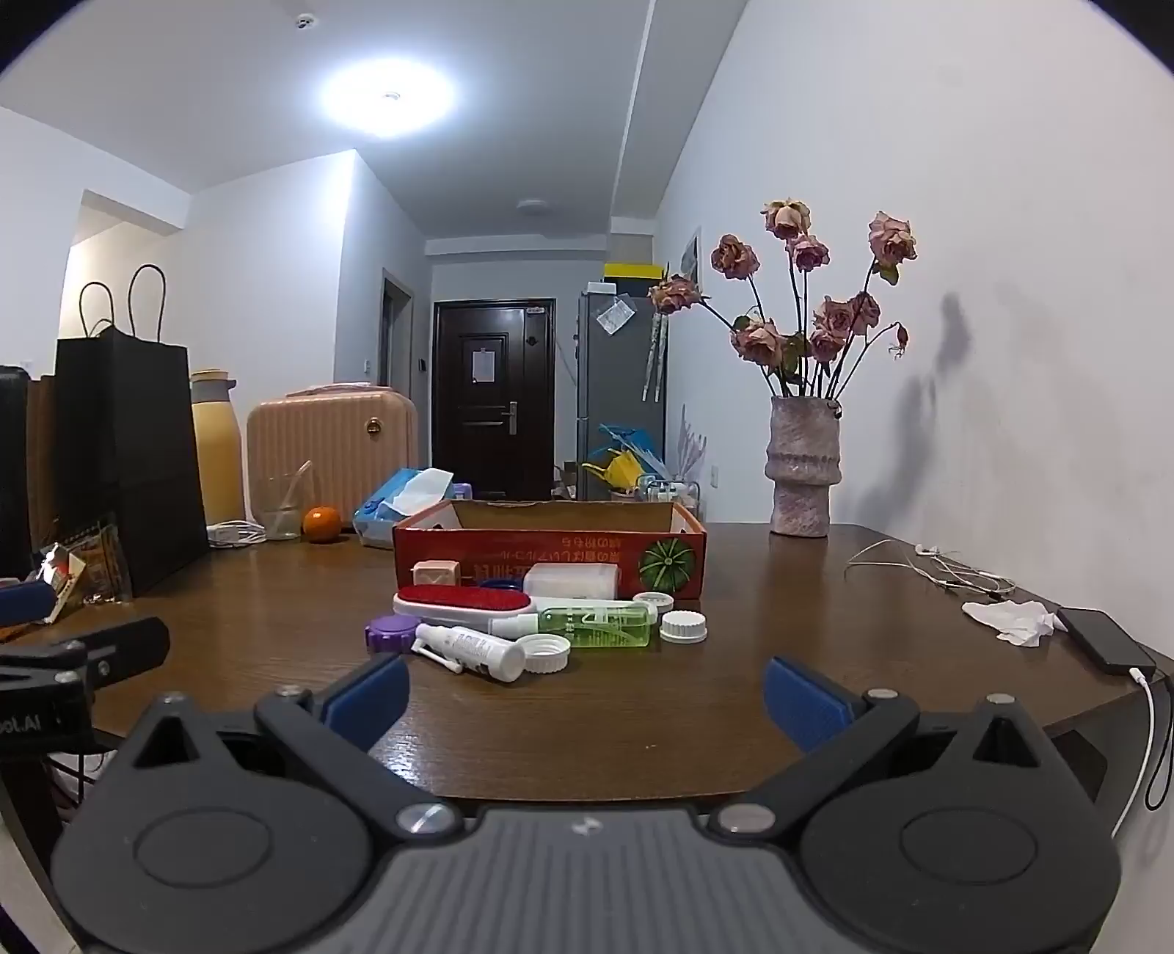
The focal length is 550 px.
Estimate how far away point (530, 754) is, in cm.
27.8
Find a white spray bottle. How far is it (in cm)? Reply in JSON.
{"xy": [474, 650], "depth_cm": 36.3}
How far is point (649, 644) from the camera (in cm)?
43.2
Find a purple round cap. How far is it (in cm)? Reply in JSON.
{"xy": [393, 633], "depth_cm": 39.9}
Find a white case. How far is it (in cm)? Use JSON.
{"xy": [573, 580], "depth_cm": 48.5}
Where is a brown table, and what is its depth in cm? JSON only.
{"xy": [661, 705], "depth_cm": 33.3}
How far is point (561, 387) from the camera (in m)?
4.78
